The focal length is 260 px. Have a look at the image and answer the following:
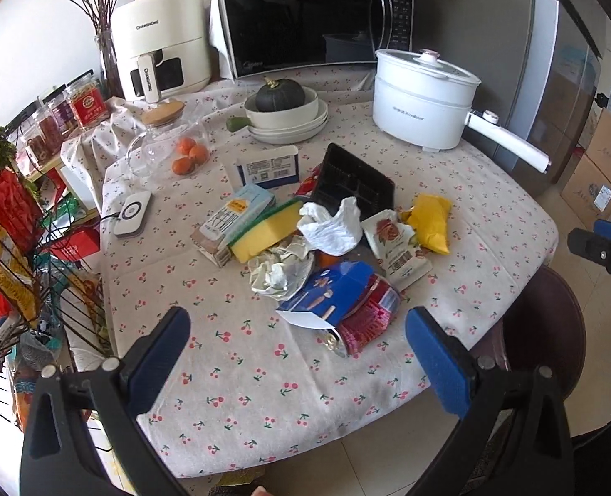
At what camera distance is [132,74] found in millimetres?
381

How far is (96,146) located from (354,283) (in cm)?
64.2

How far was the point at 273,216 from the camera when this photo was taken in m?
0.246

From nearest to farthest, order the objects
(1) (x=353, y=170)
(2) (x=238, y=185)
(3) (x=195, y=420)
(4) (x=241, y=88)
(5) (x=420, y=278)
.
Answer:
(3) (x=195, y=420), (5) (x=420, y=278), (1) (x=353, y=170), (2) (x=238, y=185), (4) (x=241, y=88)

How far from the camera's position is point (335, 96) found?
0.572 meters

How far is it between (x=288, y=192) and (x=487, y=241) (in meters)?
0.323

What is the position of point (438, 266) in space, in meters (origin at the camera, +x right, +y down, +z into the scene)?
(0.171, 0.025, 0.296)

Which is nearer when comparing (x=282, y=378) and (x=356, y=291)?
(x=356, y=291)

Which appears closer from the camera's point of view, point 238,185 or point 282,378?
point 282,378

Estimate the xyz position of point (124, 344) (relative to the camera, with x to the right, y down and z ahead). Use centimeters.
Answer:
(-22.4, 12.4, 24.4)

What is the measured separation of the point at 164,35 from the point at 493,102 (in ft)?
2.680

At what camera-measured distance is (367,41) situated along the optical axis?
448 mm

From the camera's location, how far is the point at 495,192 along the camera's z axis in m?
0.389

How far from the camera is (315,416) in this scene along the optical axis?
20.7 centimetres

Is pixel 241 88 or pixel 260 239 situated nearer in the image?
pixel 260 239

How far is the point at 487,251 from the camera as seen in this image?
304 mm

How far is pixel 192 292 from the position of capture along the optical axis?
0.293 m

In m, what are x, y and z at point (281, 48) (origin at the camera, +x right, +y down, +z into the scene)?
(-0.046, -0.412, 0.411)

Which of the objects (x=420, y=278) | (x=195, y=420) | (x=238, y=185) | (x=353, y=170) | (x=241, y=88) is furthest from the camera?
(x=241, y=88)

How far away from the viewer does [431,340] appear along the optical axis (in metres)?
0.088

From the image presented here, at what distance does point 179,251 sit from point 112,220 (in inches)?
7.32

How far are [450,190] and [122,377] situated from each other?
0.475 meters

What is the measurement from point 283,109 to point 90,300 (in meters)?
0.487
